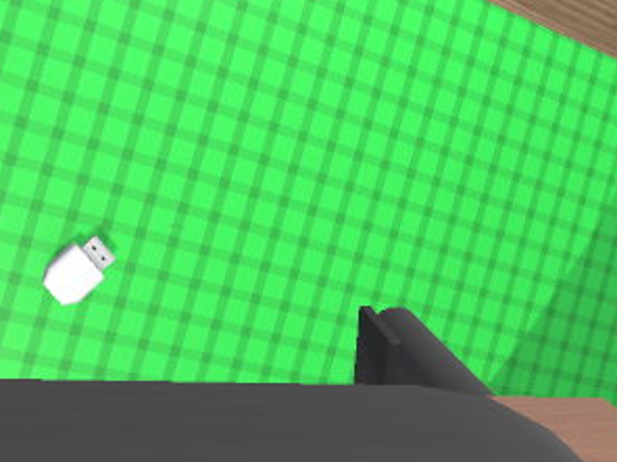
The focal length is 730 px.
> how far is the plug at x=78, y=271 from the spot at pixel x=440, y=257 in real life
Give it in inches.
That's roughly 7.7 inches.
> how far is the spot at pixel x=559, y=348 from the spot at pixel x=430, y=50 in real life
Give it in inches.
That's roughly 7.5 inches.
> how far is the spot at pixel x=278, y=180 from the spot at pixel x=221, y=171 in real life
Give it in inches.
That's roughly 1.2 inches.
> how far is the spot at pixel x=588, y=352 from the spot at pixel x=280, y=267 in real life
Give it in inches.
That's roughly 8.2 inches.
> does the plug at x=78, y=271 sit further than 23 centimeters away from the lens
yep
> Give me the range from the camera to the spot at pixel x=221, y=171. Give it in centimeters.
Looks like 34.0 centimeters.
